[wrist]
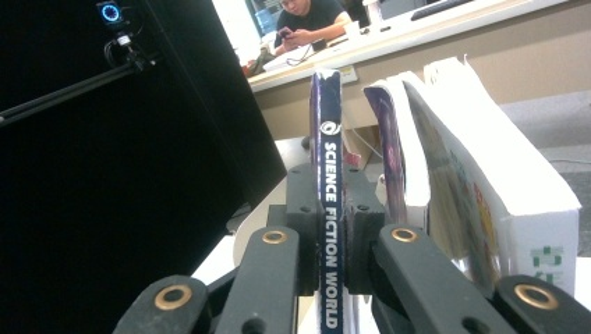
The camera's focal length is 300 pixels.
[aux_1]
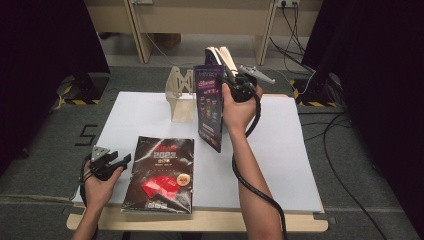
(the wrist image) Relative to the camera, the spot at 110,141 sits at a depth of four feet.
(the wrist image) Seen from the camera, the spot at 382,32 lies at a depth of five feet.
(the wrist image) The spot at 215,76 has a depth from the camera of five feet.
